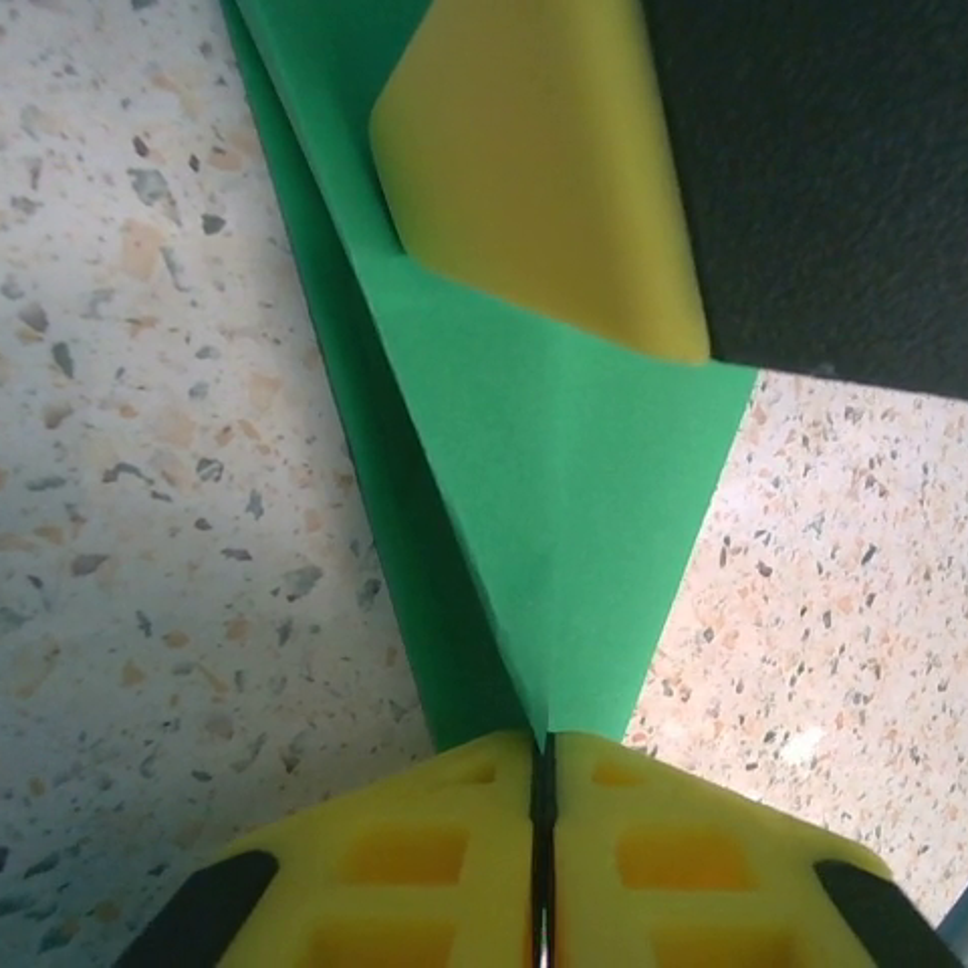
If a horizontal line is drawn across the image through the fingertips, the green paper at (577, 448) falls above it.
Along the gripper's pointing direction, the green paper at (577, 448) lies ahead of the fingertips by 2.7 centimetres.
